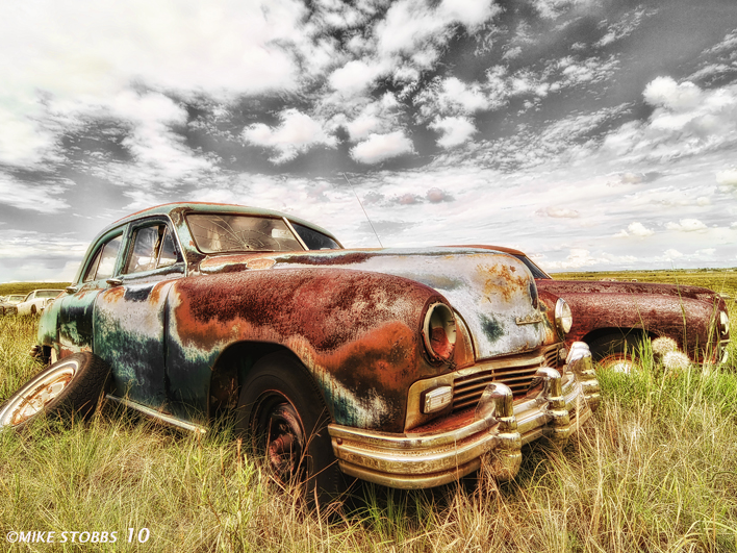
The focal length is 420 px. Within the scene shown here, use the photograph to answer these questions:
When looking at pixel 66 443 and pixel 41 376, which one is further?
pixel 41 376

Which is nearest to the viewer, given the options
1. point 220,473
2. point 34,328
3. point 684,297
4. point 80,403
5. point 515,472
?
point 515,472

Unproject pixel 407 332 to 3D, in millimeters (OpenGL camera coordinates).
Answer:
(143, -206, -1531)

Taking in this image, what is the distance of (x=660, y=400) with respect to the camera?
269 centimetres

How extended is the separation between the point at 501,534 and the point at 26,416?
3.18 meters

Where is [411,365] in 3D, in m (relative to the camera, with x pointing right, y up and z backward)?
(0.16, -0.32, -1.52)

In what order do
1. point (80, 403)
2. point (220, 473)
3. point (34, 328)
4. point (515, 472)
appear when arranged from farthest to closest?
1. point (34, 328)
2. point (80, 403)
3. point (220, 473)
4. point (515, 472)

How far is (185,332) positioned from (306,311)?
0.92 metres

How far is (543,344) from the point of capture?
2.28 m

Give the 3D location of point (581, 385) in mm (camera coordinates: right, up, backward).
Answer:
(1117, -575, -2183)

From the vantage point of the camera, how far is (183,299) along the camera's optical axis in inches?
92.6

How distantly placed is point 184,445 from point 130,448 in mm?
377

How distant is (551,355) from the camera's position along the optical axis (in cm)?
237

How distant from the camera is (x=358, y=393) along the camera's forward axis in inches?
61.0

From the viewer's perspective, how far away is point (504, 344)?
77.7 inches

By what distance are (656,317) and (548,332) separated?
6.19 ft

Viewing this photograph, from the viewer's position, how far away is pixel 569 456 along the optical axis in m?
2.27

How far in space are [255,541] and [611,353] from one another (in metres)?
3.33

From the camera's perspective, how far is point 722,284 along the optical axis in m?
3.76

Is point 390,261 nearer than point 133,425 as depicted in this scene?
Yes

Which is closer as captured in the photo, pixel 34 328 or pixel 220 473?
pixel 220 473

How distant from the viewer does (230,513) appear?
1531 mm

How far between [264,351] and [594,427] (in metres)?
1.87
